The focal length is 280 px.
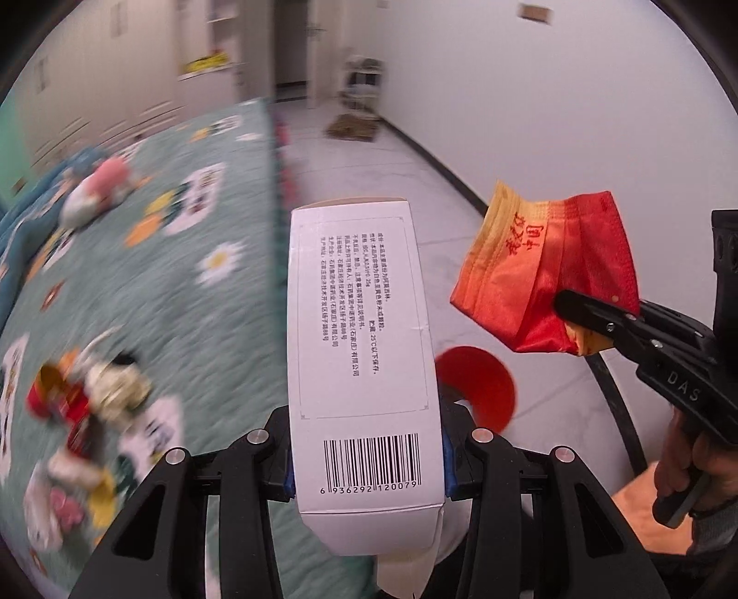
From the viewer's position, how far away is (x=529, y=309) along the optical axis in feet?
0.41

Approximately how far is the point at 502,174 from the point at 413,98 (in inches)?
39.25

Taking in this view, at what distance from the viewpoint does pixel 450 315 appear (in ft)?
3.21

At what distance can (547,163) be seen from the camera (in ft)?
2.82

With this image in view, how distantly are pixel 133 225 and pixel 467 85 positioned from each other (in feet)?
5.18

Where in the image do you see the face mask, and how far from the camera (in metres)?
[544, 277], 0.127 metres

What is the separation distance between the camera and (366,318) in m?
0.08

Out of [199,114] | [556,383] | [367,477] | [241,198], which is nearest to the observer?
[367,477]

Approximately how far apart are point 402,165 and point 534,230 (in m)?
1.77

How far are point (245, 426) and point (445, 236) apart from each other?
1206 millimetres

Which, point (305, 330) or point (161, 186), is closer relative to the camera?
point (305, 330)

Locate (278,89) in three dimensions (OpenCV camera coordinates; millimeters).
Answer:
(-1341, -3422, 3088)

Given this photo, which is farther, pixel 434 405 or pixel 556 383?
pixel 556 383

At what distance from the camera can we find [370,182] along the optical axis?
1.47 m

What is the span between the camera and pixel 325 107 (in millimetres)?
2479

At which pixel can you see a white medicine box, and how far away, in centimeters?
(360, 350), 7.5 centimeters

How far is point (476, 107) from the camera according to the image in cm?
107.8

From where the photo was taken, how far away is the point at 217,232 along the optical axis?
379 mm

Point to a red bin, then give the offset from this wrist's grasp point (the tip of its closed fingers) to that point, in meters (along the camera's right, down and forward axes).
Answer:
[475, 383], offset (0.279, 0.136, 0.550)

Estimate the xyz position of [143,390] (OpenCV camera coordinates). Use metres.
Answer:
(-0.253, 0.083, 0.238)

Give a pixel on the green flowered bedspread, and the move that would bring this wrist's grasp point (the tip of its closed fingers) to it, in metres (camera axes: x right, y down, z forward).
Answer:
[185,295], offset (-0.237, -0.063, 0.184)
